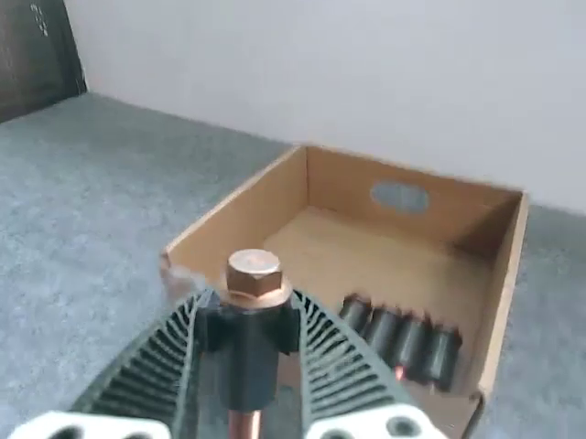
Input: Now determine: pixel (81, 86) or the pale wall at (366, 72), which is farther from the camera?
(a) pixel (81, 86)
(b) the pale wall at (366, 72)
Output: (a) pixel (81, 86)
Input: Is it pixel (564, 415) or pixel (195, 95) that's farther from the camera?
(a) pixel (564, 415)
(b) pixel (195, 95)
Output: (b) pixel (195, 95)
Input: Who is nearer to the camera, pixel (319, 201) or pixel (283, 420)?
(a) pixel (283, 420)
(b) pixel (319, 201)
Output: (a) pixel (283, 420)
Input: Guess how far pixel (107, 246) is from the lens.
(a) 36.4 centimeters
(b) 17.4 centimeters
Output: (a) 36.4 centimeters
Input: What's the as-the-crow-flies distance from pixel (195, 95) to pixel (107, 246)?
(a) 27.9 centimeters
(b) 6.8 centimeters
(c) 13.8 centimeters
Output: (a) 27.9 centimeters
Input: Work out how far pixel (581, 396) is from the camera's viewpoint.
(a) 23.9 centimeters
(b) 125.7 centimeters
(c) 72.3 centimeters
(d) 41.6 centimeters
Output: (a) 23.9 centimeters
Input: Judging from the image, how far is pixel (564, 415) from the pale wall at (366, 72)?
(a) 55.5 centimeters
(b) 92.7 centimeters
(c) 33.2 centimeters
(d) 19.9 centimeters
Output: (c) 33.2 centimeters
